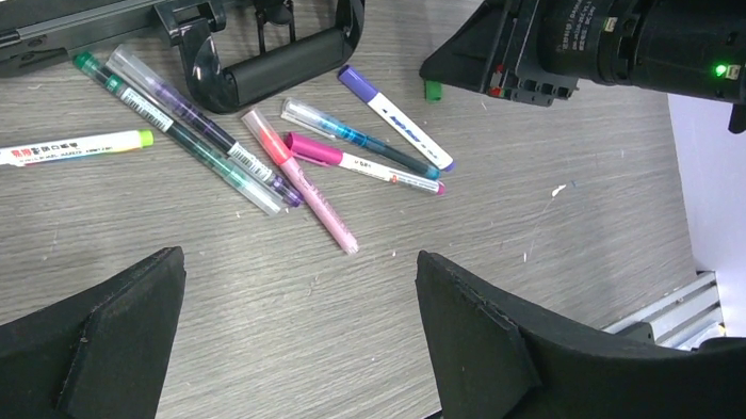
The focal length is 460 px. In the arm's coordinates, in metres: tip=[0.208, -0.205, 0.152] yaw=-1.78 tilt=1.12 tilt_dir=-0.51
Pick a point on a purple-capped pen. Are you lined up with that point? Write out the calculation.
Purple-capped pen: at (123, 64)
Going straight down, the gripper lands at: (177, 273)
Offset right in the picture ≈ -0.040 m
Offset up in the picture ≈ 0.111 m
Picture right, in the arm's axes = (cos(yaw), sin(yaw)) = (cos(-1.78), sin(-1.78)) = (-0.208, -0.978)
Picture up, in the arm's axes = (-sin(yaw), cos(yaw)) = (0.978, -0.208)
Move = offset right · picture right + offset up · picture up = -0.040 · (-0.208, -0.978) + 0.111 · (0.978, -0.208) = (0.117, 0.016) m
Target = tip + move = (0.208, -0.205) + (0.117, 0.016) = (0.325, -0.189) m
Length of the move = √(0.117² + 0.016²) = 0.118 m
Lined up (within 0.02 m)? 0.118 ≥ 0.02, so no
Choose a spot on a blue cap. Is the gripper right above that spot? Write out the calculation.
Blue cap: at (355, 82)
Going straight down, the gripper lands at: (177, 273)
Offset right in the picture ≈ 0.116 m
Offset up in the picture ≈ 0.137 m
Picture right, in the arm's axes = (cos(yaw), sin(yaw)) = (cos(-1.78), sin(-1.78)) = (-0.208, -0.978)
Picture up, in the arm's axes = (-sin(yaw), cos(yaw)) = (0.978, -0.208)
Move = offset right · picture right + offset up · picture up = 0.116 · (-0.208, -0.978) + 0.137 · (0.978, -0.208) = (0.110, -0.142) m
Target = tip + move = (0.208, -0.205) + (0.110, -0.142) = (0.318, -0.347) m
Length of the move = √(0.110² + (-0.142)²) = 0.180 m
Lined up (within 0.02 m)? 0.180 ≥ 0.02, so no
